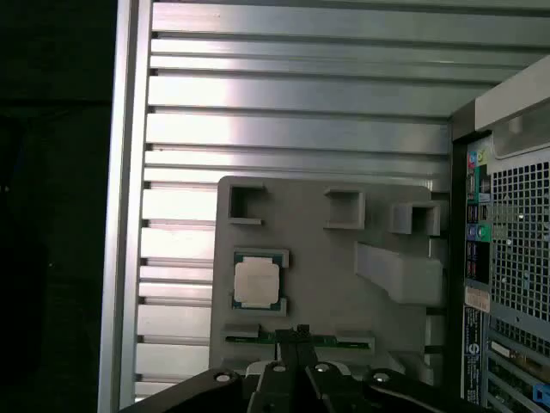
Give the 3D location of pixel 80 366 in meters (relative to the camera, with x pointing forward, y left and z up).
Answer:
(1.181, 0.676, -0.546)

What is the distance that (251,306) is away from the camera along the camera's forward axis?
1.096 feet

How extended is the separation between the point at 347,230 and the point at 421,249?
0.078m

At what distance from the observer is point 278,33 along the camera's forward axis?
360 millimetres

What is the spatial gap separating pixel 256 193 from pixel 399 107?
0.175 metres

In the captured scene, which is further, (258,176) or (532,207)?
(258,176)

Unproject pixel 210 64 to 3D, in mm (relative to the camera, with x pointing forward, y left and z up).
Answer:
(360, 67, 154)

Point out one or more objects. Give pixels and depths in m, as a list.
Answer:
- narrow green memory stick [250, 338]: 0.324 m

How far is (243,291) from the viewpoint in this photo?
1.084 feet

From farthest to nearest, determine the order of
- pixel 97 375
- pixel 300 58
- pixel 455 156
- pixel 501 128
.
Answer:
pixel 97 375 > pixel 300 58 > pixel 455 156 > pixel 501 128

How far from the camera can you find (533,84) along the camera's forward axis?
0.764ft

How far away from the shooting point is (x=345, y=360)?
34.1cm

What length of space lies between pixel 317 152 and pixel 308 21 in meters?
0.141

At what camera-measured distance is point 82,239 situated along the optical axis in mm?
1195

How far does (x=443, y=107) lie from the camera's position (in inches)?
14.07

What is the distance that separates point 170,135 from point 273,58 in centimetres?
13.6

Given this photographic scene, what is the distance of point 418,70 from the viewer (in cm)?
35.8

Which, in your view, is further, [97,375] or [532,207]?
[97,375]
